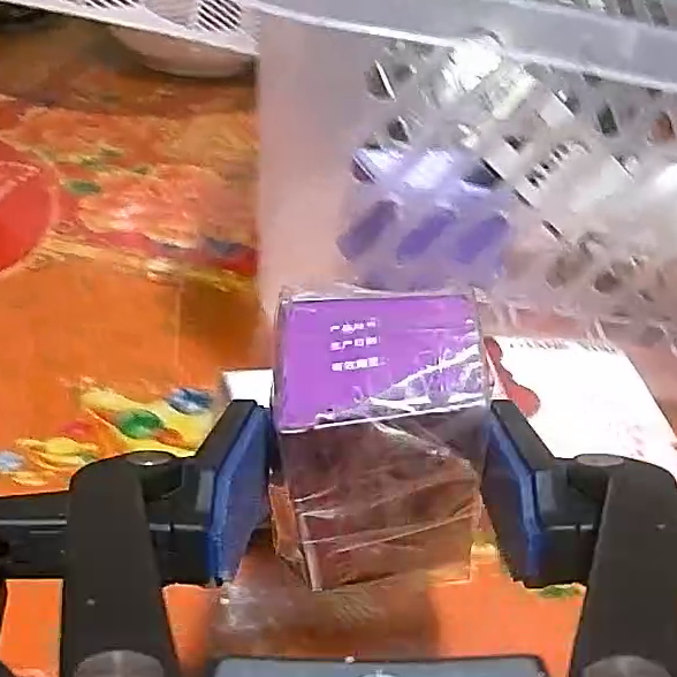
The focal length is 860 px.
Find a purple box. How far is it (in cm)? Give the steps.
Pixel: (380, 382)
Opposite edges: (280, 441), (485, 438)
Span in the image = √((485 - 280)² + (441 - 438)²) = 205 px
True span ≈ 3.3 cm
Depth = focal length × true span / span in the image = 860 × 3.3 / 205 = 13.8 cm
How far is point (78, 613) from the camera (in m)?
0.068
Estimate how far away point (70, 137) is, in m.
0.427
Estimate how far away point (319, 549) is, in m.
0.141
